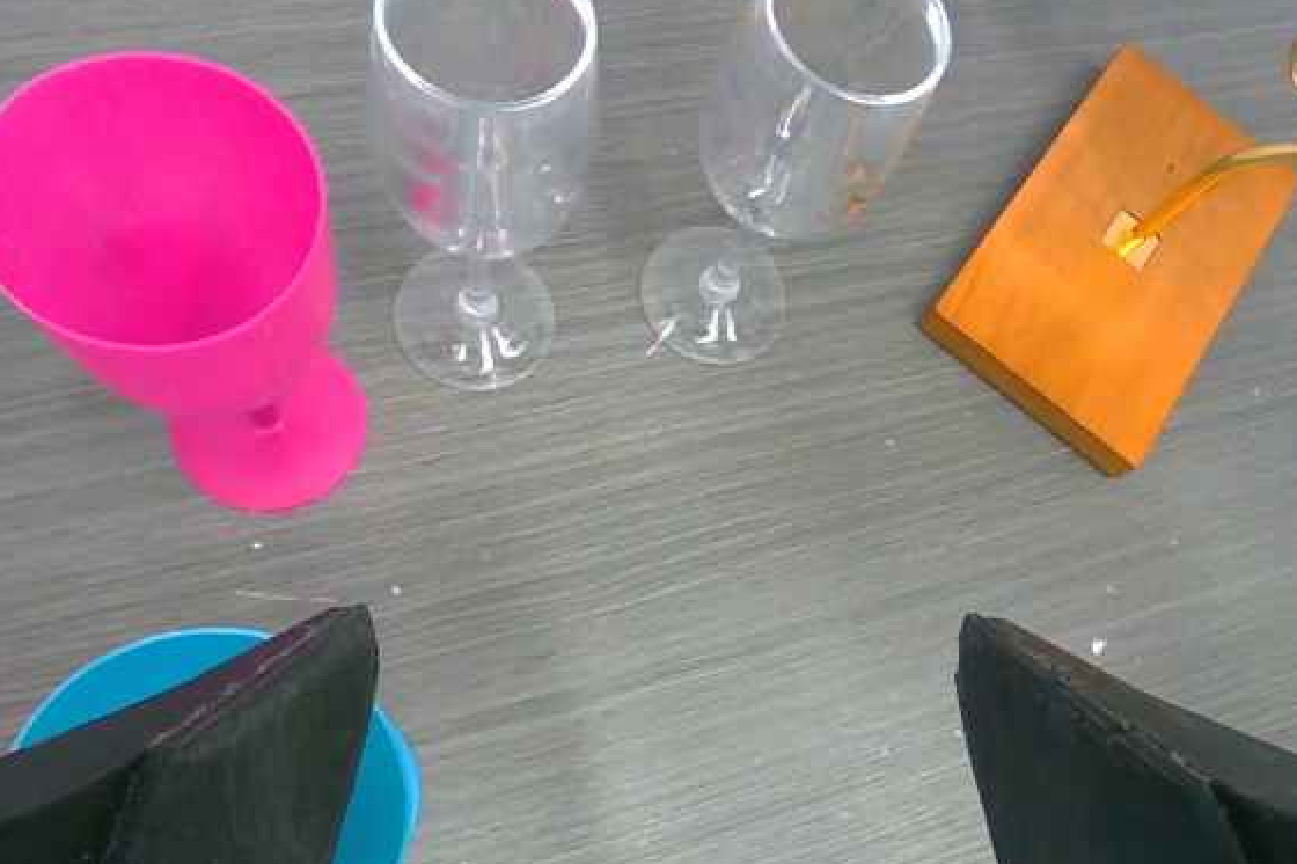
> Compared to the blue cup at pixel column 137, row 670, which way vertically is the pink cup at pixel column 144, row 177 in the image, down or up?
up
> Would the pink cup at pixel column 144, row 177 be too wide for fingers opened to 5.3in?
no
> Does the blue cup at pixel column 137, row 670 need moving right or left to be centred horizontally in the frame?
right
